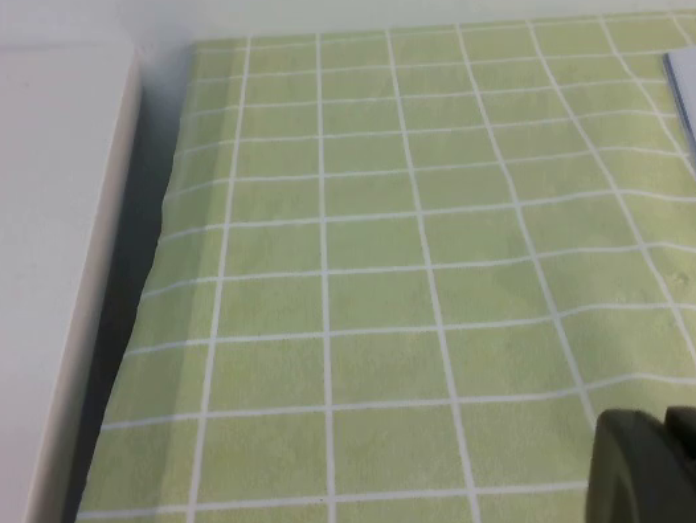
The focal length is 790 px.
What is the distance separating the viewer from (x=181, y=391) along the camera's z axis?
1.052 ft

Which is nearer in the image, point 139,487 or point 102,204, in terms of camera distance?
point 139,487

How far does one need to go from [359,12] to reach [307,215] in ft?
0.727

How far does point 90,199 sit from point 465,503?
268 millimetres

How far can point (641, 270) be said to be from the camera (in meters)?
0.359

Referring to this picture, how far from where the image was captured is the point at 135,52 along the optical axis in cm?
57.6

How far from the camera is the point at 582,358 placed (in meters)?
0.321

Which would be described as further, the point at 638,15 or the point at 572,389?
the point at 638,15

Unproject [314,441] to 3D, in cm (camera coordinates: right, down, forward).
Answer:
(-1.3, 6.8, 29.8)

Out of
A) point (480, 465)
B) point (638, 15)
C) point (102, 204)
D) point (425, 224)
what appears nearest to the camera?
point (480, 465)

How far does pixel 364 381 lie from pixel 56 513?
127 mm

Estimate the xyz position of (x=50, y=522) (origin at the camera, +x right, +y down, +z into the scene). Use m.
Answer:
(-0.111, 0.097, 0.298)

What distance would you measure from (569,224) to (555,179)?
3.9cm

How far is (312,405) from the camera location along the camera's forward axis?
0.311m

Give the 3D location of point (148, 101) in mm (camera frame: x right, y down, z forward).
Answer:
(-150, -121, 600)

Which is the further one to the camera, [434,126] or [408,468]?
[434,126]

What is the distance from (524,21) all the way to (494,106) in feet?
0.395

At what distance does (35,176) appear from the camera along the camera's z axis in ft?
1.485

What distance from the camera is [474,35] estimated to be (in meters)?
0.555

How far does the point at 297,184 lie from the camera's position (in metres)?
0.430

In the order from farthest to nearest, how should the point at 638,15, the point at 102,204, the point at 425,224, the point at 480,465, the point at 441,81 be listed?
the point at 638,15 > the point at 441,81 > the point at 102,204 > the point at 425,224 > the point at 480,465

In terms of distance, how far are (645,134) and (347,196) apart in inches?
6.79

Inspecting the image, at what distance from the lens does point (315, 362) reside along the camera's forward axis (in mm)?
328
